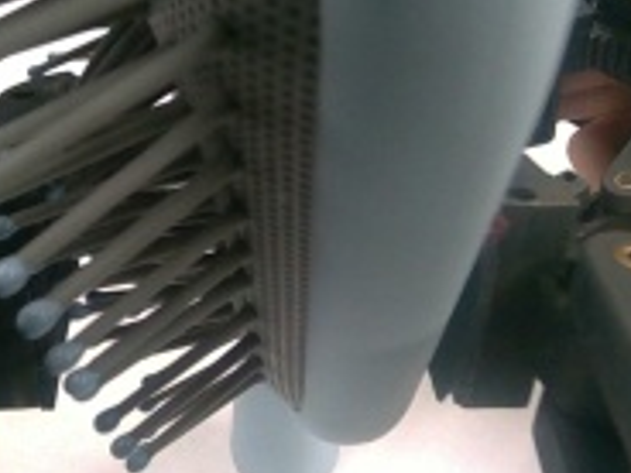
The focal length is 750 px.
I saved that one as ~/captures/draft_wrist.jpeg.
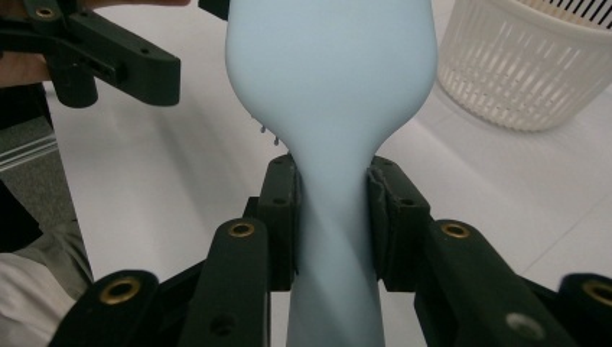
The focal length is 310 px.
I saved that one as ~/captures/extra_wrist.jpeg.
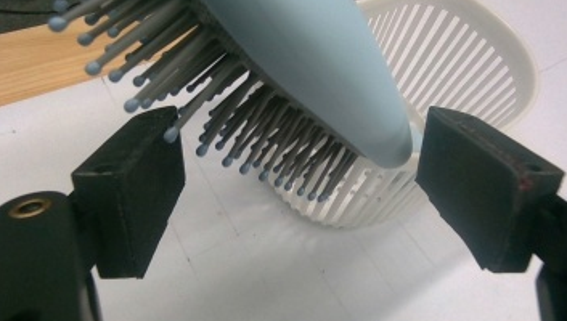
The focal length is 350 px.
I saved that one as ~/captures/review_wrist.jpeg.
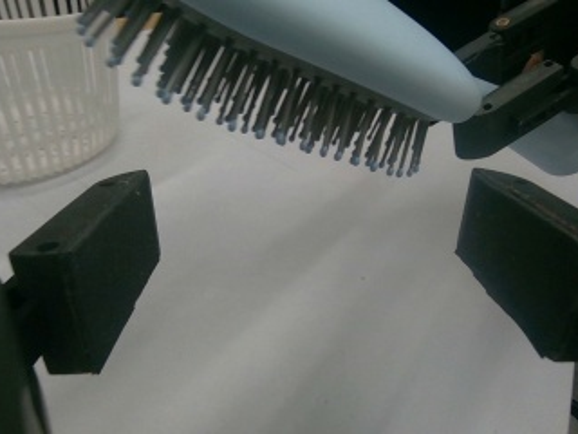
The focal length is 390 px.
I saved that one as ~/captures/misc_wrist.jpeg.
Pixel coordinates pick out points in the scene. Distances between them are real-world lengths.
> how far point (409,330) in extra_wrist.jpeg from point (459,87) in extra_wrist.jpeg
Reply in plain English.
The segment joining point (409,330) in extra_wrist.jpeg and point (459,87) in extra_wrist.jpeg has a length of 20.1 centimeters.
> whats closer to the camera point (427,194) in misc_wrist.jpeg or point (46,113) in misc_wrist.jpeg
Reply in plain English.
Looking at point (427,194) in misc_wrist.jpeg and point (46,113) in misc_wrist.jpeg, the camera sits closer to point (46,113) in misc_wrist.jpeg.
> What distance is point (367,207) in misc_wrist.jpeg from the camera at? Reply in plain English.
The distance between the lens and point (367,207) in misc_wrist.jpeg is 28.6 centimeters.
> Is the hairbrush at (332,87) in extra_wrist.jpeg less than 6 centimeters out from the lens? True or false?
False.
